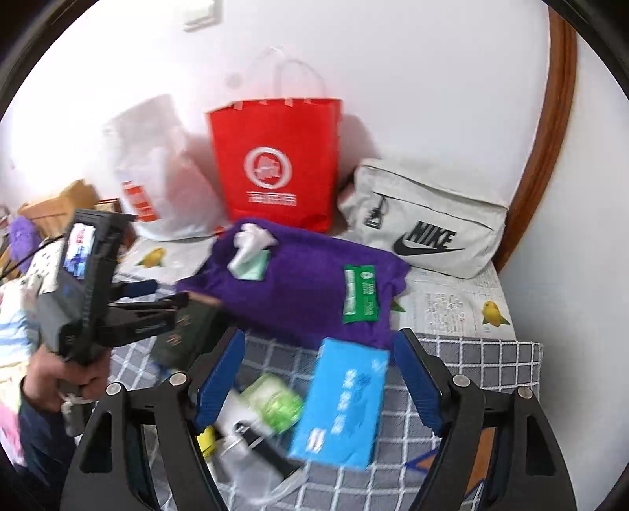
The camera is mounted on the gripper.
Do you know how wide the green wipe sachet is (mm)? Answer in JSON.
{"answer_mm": 54}
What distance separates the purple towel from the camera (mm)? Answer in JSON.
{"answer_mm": 428}
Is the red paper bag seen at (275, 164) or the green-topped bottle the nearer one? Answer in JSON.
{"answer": "green-topped bottle"}
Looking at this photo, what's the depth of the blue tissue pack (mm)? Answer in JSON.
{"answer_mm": 242}
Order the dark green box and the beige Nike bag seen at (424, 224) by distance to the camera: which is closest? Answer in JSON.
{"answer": "dark green box"}
